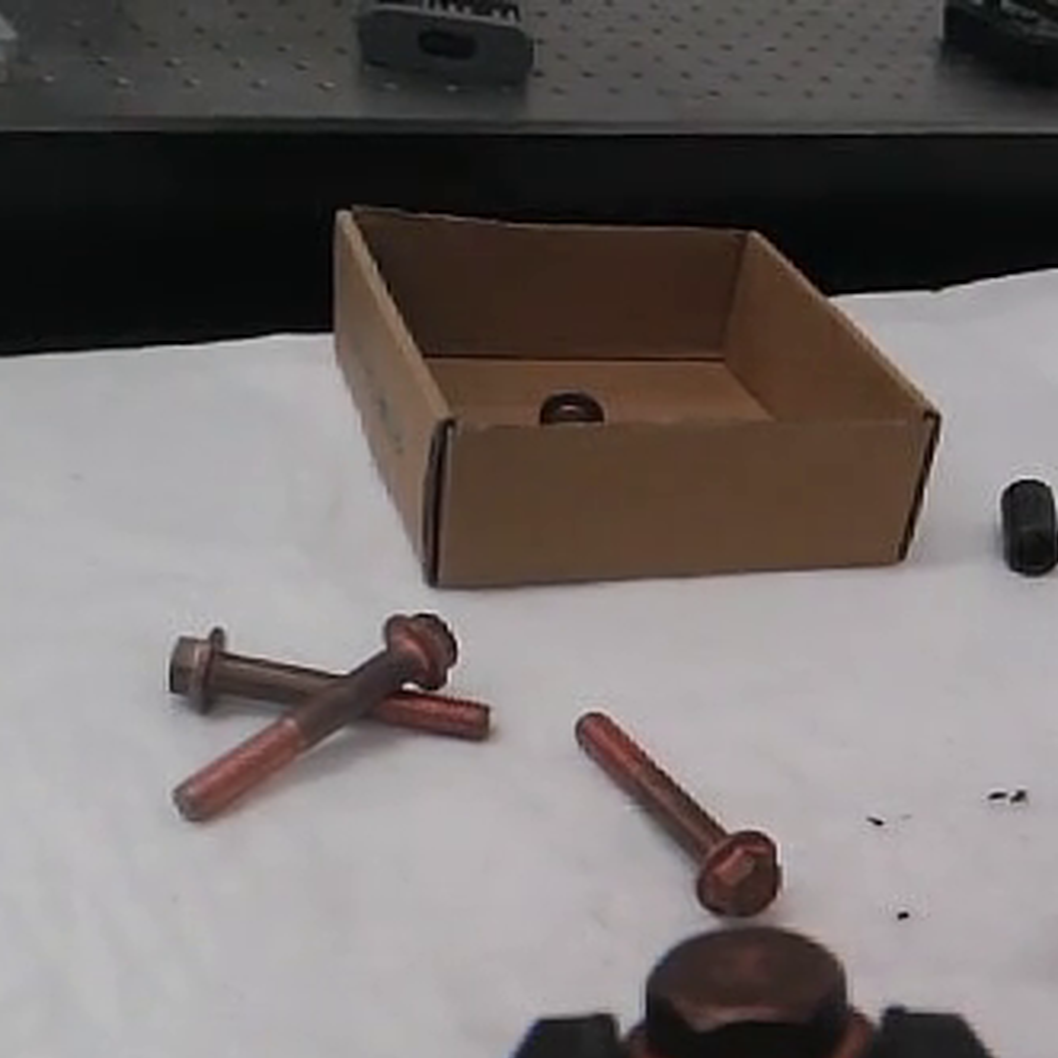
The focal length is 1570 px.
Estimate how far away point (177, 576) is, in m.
0.409
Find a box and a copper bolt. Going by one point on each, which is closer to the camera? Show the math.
Box: at (759, 445), depth ≈ 43.4 cm
Copper bolt: at (736, 861), depth ≈ 32.9 cm
Depths: 32.9 < 43.4
Answer: copper bolt
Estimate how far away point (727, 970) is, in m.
0.111
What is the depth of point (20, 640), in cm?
37.7
